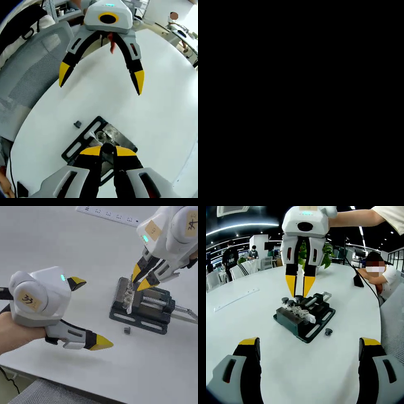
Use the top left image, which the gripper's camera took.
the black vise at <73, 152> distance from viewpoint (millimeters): 186
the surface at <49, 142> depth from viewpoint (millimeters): 195
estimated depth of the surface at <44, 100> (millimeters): 235
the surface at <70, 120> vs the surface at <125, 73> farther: surface at <125, 73>
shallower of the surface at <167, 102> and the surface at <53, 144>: surface at <53, 144>
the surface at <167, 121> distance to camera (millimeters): 206
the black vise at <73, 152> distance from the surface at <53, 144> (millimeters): 61
